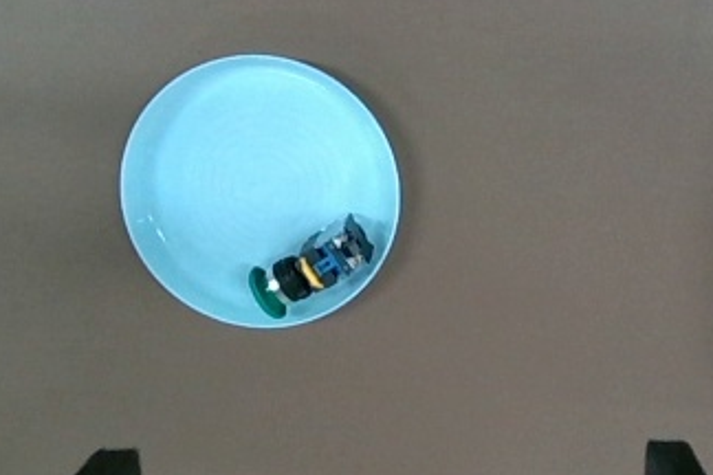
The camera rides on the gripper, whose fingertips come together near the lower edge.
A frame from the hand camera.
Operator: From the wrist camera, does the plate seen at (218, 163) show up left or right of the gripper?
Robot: The answer is left.
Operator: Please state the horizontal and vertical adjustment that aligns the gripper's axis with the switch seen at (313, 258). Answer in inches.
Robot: You'd move 3.2in to the left and 1.9in down.
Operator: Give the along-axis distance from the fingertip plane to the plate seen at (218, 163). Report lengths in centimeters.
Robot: 41.0cm ahead.
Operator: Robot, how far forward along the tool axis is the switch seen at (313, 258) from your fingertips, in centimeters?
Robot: 38.3cm ahead.
